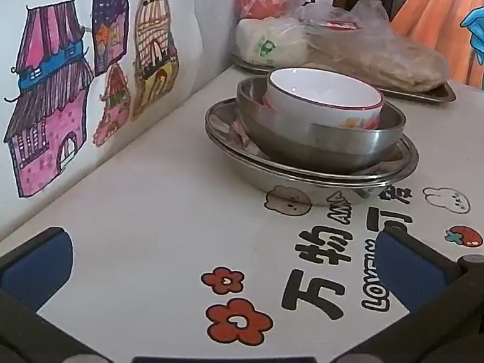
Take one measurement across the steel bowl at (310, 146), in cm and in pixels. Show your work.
Real span ≈ 10.7 cm
Opposite edges: (239, 114), (393, 145)
Span in pixels = √((393 − 239)² + (145 − 114)²) = 157 px
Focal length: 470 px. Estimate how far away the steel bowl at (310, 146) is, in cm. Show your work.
Depth = focal length × real span ÷ span in pixels = 470 × 10.7 ÷ 157 = 32.0 cm
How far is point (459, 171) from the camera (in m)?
0.391
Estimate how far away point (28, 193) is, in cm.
26.0
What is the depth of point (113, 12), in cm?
31.2
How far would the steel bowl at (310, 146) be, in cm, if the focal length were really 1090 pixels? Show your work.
Depth = focal length × real span ÷ span in pixels = 1090 × 10.7 ÷ 157 = 74.3 cm
